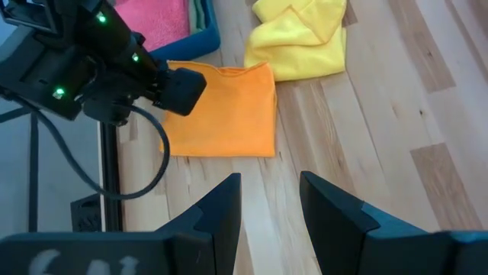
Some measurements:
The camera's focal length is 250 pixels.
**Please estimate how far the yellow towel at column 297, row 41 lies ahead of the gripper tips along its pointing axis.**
Approx. 330 mm.

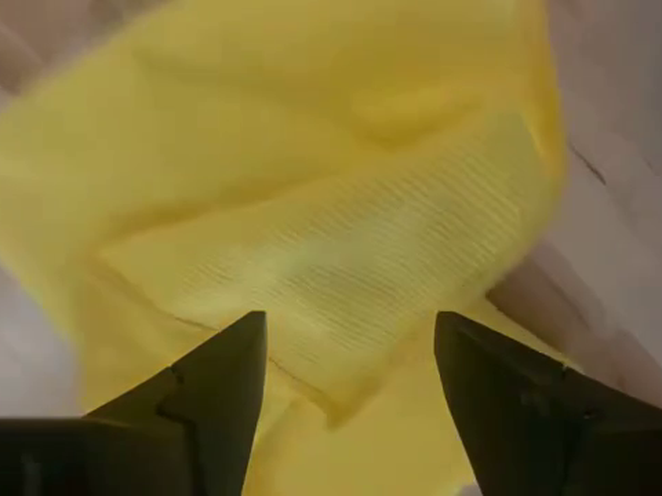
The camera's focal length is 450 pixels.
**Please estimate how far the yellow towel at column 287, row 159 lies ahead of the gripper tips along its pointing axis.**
Approx. 41 mm.

